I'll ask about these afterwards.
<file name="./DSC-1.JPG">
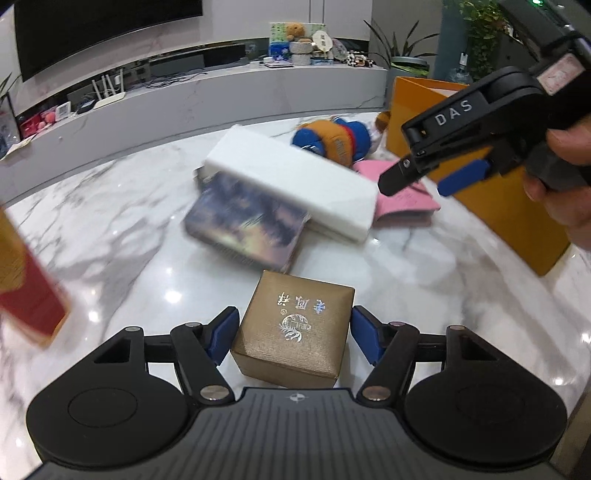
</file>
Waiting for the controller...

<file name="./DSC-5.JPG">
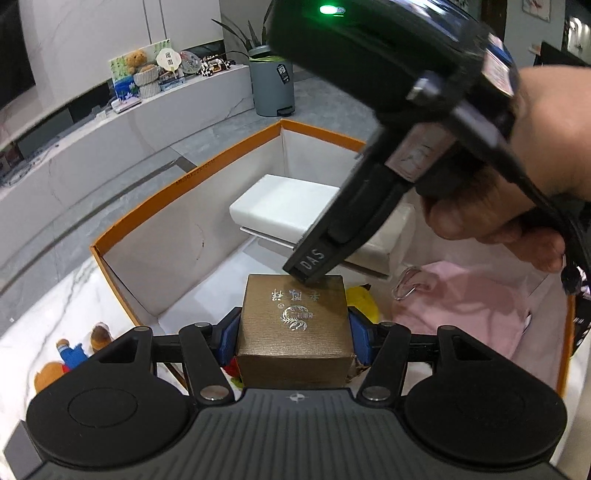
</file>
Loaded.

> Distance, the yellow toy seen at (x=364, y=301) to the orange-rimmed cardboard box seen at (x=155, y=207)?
0.184 m.
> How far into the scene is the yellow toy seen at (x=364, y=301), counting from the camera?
0.223 m.
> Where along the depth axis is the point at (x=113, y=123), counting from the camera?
1.036 m.
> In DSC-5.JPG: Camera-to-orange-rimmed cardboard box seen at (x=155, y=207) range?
0.193 m.
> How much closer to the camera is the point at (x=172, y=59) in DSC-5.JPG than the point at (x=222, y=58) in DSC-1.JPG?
0.221 m.
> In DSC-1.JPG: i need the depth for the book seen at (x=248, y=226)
0.206 m.
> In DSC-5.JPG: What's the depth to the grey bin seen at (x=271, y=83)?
1.341 m.
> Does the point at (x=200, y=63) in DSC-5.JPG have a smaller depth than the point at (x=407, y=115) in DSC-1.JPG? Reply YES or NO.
NO.
